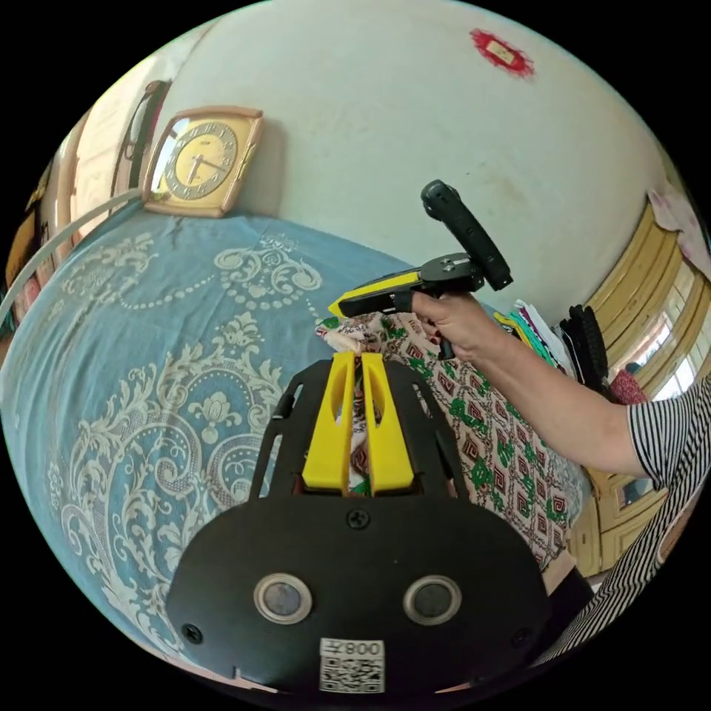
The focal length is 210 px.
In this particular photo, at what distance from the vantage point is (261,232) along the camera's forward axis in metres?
0.529

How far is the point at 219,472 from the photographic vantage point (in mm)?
184

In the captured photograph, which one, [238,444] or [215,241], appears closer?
[238,444]

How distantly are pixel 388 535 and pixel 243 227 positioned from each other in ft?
2.501

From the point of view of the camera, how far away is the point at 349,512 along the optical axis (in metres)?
0.048

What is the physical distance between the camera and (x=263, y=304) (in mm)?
367

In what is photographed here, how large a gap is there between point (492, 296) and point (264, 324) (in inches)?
46.59

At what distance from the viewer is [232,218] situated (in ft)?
1.705

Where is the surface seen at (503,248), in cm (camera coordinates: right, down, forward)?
(71.7, -56.7, 78.9)

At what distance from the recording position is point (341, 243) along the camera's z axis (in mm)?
674

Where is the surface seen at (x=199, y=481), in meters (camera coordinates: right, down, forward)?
(-0.177, 0.131, 0.167)

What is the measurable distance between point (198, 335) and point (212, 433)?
0.539 ft

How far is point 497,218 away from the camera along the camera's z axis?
677mm

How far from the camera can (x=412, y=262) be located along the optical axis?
84.5 cm

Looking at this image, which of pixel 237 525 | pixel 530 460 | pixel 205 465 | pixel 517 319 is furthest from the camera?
pixel 517 319

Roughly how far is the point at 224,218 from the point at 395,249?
26.29 inches

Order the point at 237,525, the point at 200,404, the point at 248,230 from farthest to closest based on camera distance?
the point at 248,230 > the point at 200,404 > the point at 237,525

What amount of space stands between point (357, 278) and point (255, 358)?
1.252ft

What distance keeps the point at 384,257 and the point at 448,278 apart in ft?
2.152

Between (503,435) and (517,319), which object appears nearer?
(503,435)

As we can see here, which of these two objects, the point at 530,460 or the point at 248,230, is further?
the point at 248,230

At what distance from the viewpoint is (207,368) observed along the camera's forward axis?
25.1 cm

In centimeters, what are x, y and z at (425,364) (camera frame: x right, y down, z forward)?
(14.7, 0.3, 44.4)
